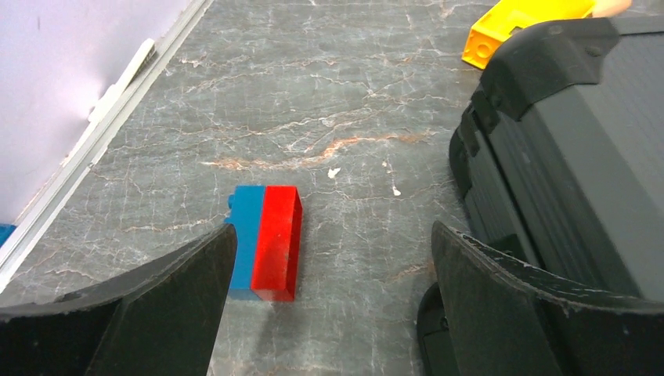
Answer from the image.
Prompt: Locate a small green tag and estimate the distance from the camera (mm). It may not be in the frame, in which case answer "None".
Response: None

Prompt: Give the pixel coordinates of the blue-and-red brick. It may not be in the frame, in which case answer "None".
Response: (266, 239)

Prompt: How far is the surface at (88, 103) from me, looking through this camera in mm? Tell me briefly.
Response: 330 mm or so.

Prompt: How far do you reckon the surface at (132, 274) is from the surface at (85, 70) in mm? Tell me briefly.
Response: roughly 322 mm

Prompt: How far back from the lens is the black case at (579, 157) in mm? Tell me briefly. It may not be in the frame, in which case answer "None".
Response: Close to 124 mm.

